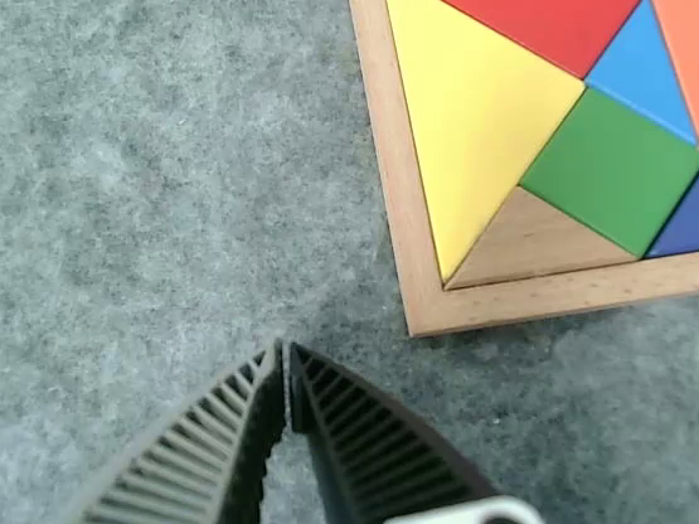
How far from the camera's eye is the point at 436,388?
14.8 centimetres

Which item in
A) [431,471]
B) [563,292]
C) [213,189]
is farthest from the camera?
[213,189]

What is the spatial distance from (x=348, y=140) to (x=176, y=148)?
0.051 metres

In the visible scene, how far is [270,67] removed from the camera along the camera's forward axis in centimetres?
17.4

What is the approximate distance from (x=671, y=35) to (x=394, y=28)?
0.252 feet

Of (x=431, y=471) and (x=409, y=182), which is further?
(x=409, y=182)

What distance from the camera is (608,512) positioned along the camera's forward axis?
0.139 m

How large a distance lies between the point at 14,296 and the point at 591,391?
0.159m

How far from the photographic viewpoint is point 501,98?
0.158 metres

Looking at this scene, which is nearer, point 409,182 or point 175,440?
point 175,440

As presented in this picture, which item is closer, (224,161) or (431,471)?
(431,471)

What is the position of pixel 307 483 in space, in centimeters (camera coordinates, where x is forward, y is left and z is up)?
(14.4, 1.1, -5.6)

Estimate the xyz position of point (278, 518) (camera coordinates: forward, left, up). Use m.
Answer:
(0.142, 0.018, -0.064)

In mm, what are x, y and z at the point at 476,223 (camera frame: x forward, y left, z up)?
(149, -33, 10)

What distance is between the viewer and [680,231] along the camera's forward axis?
147 millimetres

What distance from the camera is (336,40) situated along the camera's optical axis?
6.87 inches

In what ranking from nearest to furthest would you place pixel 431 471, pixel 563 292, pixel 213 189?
pixel 431 471
pixel 563 292
pixel 213 189

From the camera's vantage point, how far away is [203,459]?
0.091 metres

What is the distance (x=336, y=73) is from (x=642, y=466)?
5.31 inches

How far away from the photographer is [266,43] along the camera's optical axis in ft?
0.577

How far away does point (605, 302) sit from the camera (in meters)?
0.143

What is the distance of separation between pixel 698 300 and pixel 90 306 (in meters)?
0.164
